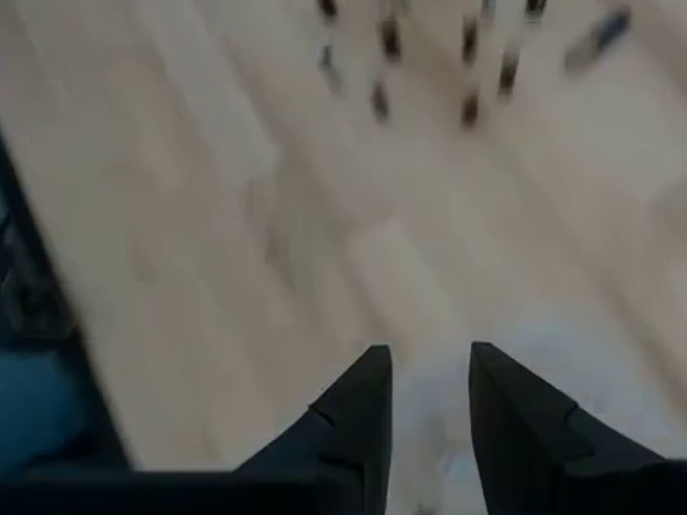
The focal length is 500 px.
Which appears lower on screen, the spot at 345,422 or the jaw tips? The spot at 345,422
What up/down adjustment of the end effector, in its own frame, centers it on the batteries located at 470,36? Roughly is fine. Up by 9cm
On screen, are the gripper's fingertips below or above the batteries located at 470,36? Below
